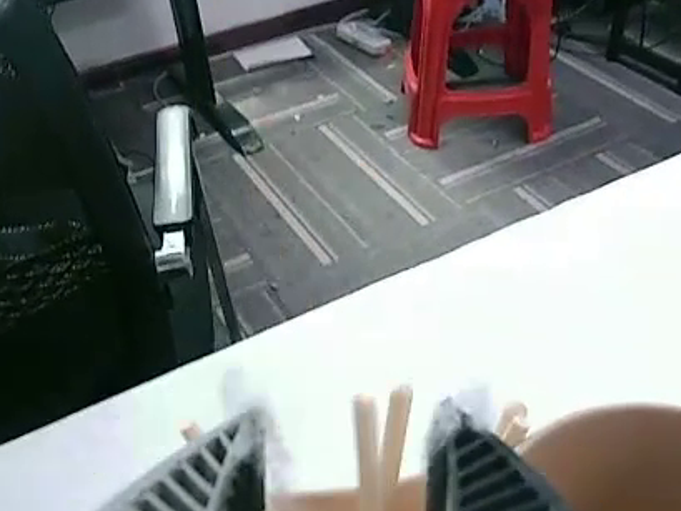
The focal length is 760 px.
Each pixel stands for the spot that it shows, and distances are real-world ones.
Could you work out the distance between the spot at pixel x=583, y=69 and the spot at pixel x=297, y=305? Round it.
Answer: 1.0 m
how far the spot at pixel x=332, y=391 from the spot at pixel x=238, y=9
Round it.
Answer: 1.8 m
What distance separates the spot at pixel x=297, y=305 from the camera? Round it.
Answer: 1.4 m
Give me the depth of the spot at pixel x=583, y=69. Round it.
Answer: 1.9 m
